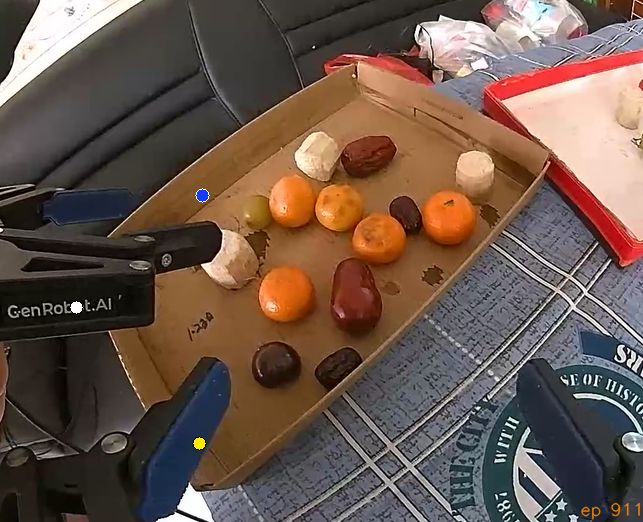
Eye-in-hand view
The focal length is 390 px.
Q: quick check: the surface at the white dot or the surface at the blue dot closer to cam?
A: surface at the white dot
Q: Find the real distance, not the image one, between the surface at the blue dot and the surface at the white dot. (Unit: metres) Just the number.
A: 0.226
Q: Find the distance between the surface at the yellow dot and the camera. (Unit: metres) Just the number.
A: 0.090
